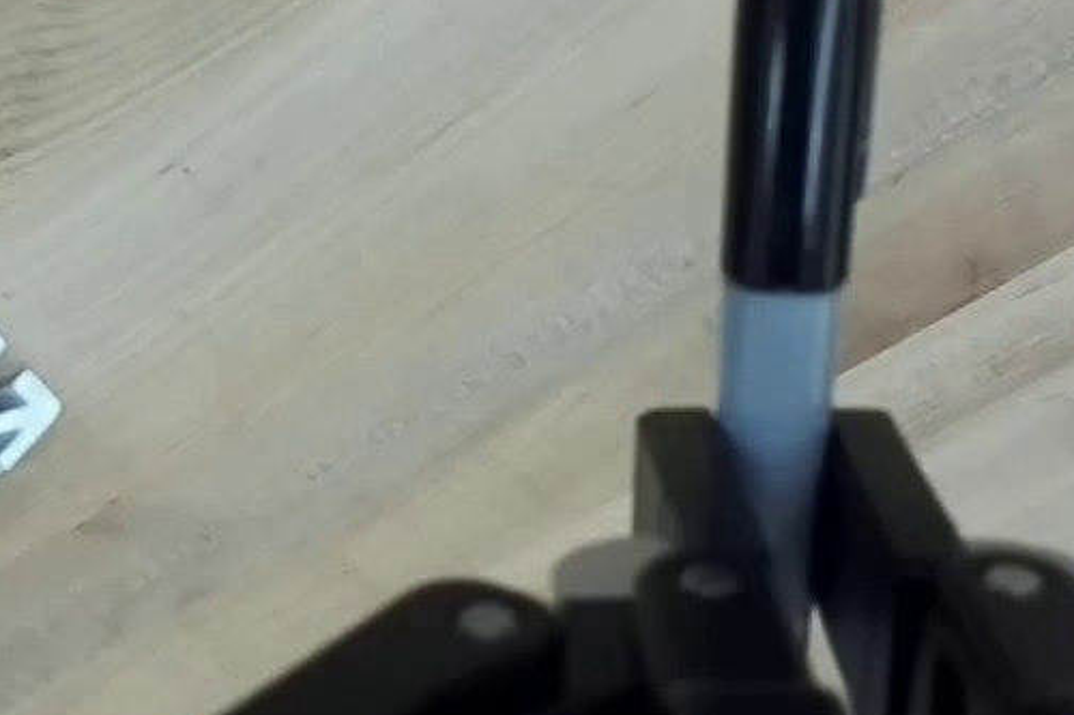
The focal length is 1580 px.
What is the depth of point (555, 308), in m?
0.389
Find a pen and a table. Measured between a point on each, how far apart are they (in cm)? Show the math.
Pen: at (787, 181), depth ~ 15.3 cm
Table: at (396, 119), depth ~ 35.0 cm
Gap in the image plane ~ 6.1 cm
Depth gap = 35.0 - 15.3 = 19.7 cm
Distance = sqrt(gap in the image plane**2 + depth gap**2) = sqrt(6.1**2 + 19.7**2) = 20.6 cm
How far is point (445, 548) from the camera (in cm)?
43.5
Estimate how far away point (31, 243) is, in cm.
35.5
